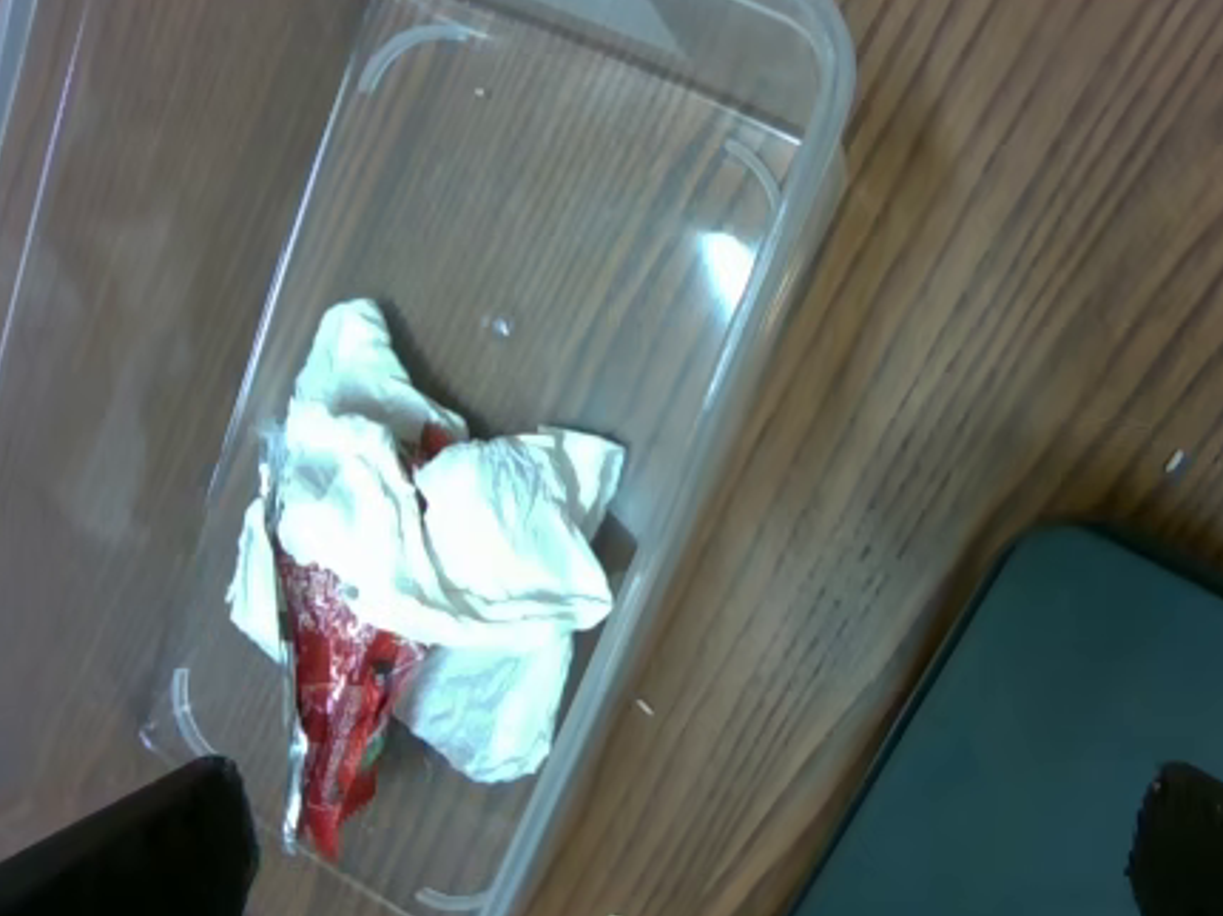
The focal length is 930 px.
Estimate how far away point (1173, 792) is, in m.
0.089
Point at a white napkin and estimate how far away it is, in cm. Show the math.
Pixel: (473, 576)
Edges: (276, 454), (576, 630)
Apparent span = sqrt((576 - 276)**2 + (630 - 454)**2) = 348 px
True span ~ 10.2 cm
Depth = focal length * true span / apparent span = 930 * 10.2 / 348 = 27.3 cm
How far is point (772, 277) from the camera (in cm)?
17.8
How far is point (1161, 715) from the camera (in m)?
0.244
